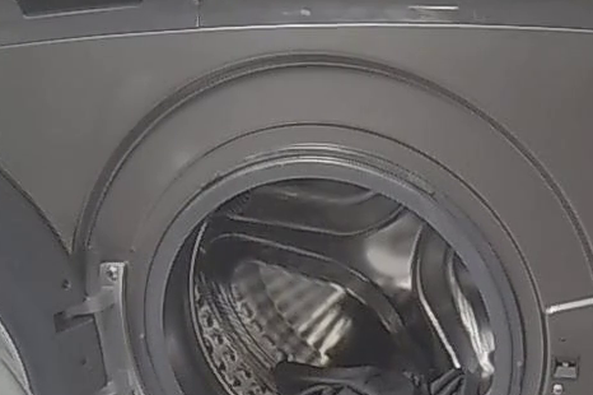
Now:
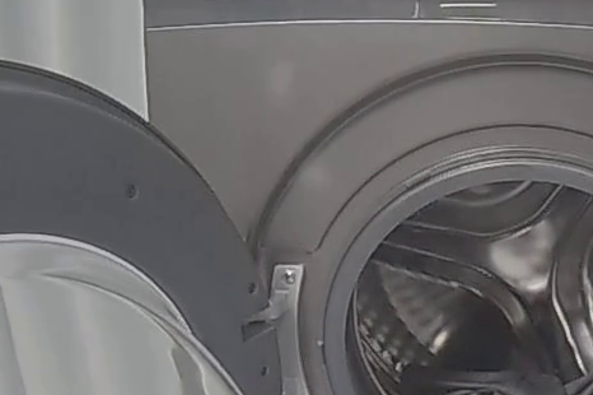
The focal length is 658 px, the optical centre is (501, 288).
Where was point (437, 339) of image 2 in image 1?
[328, 336]
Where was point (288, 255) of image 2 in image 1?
[112, 253]
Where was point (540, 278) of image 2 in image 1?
[409, 276]
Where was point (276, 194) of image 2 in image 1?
[96, 197]
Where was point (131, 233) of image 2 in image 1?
out of view
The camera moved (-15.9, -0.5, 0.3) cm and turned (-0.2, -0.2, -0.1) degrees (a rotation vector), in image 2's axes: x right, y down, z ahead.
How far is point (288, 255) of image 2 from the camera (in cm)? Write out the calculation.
Same point in image 1: (112, 253)
Lens distortion: too large to triangulate
Estimated depth ≈ 50.8 cm
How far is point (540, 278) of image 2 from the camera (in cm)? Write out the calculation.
Same point in image 1: (409, 276)
Lens distortion: small
With the camera's turn undone = (409, 276) rotated by (0.2, 0.2, 0.1) degrees = (411, 274)
Parallax in x = 411 − 540 = -129 px
Pixels from centre = 411 − 501 = -90 px
Depth = (focal length × move right − pixels from centre × move ahead) / parallax = (658 × (-15.9) − (-90) × 0.3) / (-129) = (-10462.2 − (-27)) / (-129) = -10435.2 / (-129) = 80.9 cm
